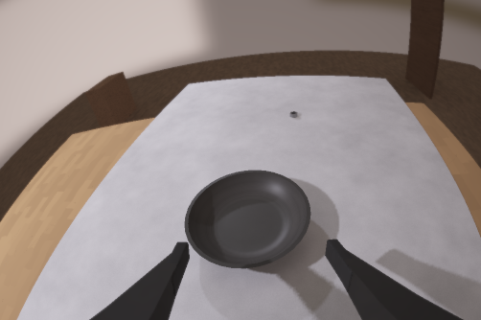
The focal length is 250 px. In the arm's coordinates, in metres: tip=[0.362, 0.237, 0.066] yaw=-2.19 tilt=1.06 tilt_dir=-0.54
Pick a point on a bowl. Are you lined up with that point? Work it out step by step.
Bowl: at (247, 218)
Spot straight below the gripper: (264, 281)
Offset right in the image ≈ -0.009 m
Offset up in the image ≈ 0.055 m
Image right, in the arm's axes = (cos(yaw), sin(yaw)) = (cos(-2.19), sin(-2.19)) = (-0.580, -0.814)
Image up, in the arm's axes = (-sin(yaw), cos(yaw)) = (0.814, -0.580)
Move = offset right × image right + offset up × image up = -0.009 × (-0.580, -0.814) + 0.055 × (0.814, -0.580) = (0.050, -0.025) m
Goal = tip + move = (0.362, 0.237) + (0.050, -0.025) = (0.412, 0.212) m
Length of the move = √(0.050² + (-0.025)²) = 0.056 m
Lined up (within 0.02 m)? 0.056 ≥ 0.02, so no
